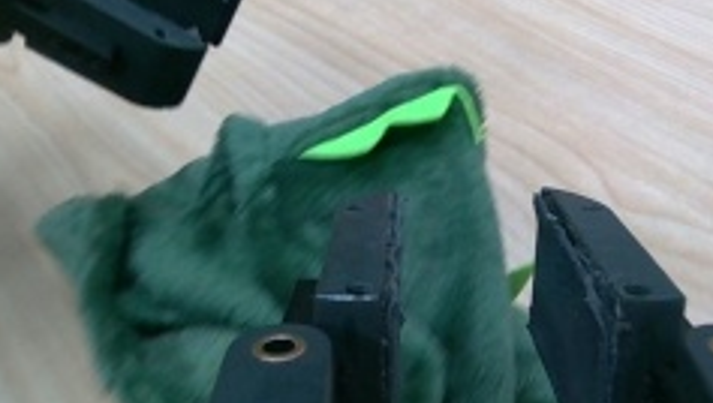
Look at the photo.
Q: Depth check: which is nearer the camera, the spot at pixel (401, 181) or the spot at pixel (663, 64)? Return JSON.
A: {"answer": "spot at pixel (401, 181)"}
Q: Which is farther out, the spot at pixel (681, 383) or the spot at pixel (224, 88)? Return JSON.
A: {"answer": "spot at pixel (224, 88)"}
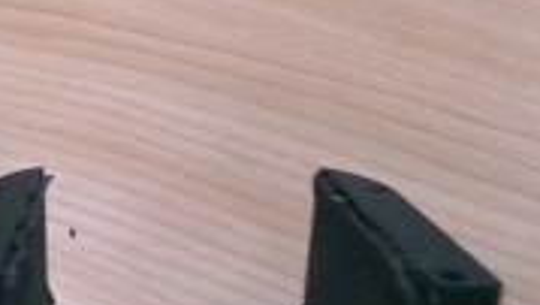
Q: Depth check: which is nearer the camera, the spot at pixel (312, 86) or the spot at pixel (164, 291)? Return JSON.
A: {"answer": "spot at pixel (164, 291)"}
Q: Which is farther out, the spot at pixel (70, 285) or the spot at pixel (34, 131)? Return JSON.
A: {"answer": "spot at pixel (34, 131)"}
